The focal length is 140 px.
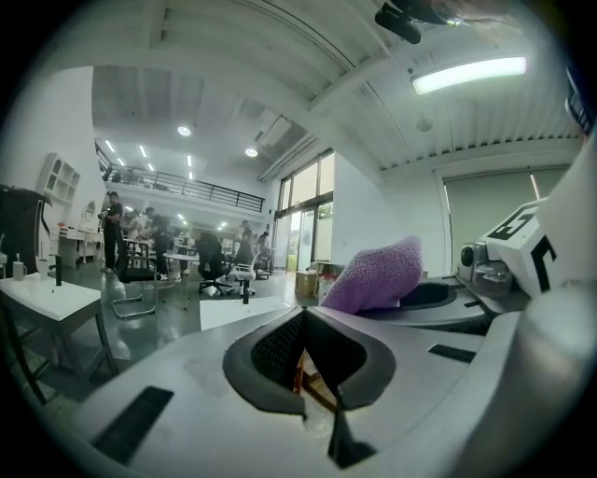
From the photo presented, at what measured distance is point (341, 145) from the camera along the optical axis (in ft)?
5.407

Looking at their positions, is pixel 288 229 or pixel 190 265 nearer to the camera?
pixel 190 265

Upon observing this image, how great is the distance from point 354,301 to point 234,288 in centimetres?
289.5

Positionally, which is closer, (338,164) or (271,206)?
(338,164)

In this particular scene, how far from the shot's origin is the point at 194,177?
189.81 inches

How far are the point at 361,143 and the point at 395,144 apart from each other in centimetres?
54.0

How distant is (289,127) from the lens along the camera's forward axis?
12.733ft

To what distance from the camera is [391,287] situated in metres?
0.089

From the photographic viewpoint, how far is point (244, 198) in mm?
6135

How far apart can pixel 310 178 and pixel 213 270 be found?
4.166 metres

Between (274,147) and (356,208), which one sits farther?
(274,147)

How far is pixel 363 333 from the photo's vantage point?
0.063 metres

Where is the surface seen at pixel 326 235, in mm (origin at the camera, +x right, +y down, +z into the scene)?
(727, -86, 3914)

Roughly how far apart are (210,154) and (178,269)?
476.8 centimetres

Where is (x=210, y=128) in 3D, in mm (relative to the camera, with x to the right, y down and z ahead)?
(-3105, -3830, 3647)

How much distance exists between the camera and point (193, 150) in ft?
14.393

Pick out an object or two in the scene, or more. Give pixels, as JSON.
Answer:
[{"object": "white ceiling strip lamp", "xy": [471, 73]}]

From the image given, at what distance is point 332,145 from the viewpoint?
1.673 m
